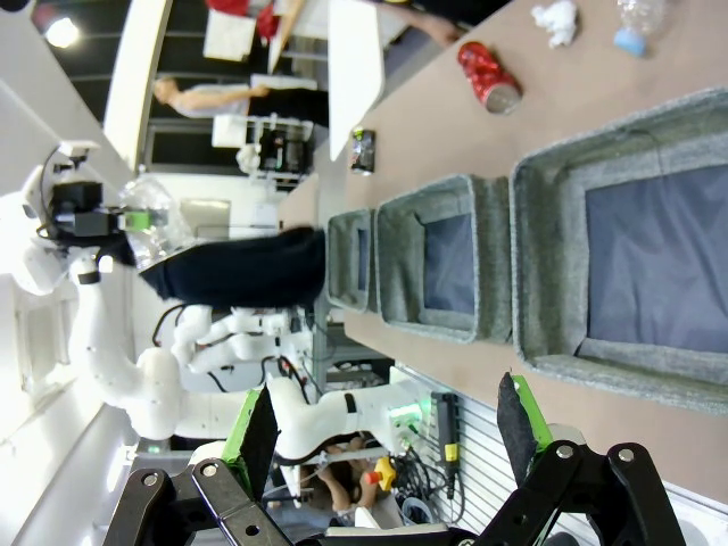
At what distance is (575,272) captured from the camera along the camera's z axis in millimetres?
419

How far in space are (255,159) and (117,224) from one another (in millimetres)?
4824

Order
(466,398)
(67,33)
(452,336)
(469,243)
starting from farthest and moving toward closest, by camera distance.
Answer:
1. (67,33)
2. (466,398)
3. (469,243)
4. (452,336)

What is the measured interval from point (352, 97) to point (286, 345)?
1263 millimetres

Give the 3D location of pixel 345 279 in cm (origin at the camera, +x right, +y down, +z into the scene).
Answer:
(-4.3, -1.1, 110.3)

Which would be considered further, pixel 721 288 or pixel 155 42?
pixel 155 42

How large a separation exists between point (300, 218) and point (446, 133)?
5.407 ft

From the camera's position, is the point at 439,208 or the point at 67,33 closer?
the point at 439,208

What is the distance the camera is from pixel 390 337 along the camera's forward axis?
90.6 cm

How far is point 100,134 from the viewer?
3527 millimetres

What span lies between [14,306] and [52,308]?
2.150 ft

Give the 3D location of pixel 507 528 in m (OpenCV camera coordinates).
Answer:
(0.030, 0.050, 0.072)

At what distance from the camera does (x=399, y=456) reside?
1079 mm

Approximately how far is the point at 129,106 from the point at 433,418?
5664mm

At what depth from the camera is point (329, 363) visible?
2.125 metres

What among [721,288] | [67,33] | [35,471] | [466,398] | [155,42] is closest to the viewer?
[721,288]

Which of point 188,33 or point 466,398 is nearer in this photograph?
point 466,398

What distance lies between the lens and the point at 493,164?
0.573 metres

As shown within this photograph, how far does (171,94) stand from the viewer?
2.781 m

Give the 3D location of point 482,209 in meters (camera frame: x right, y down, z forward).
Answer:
(0.149, -0.090, 0.493)

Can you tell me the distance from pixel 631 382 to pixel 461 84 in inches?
21.35

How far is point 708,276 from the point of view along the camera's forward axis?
10.60 inches

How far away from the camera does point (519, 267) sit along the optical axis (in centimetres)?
41.3
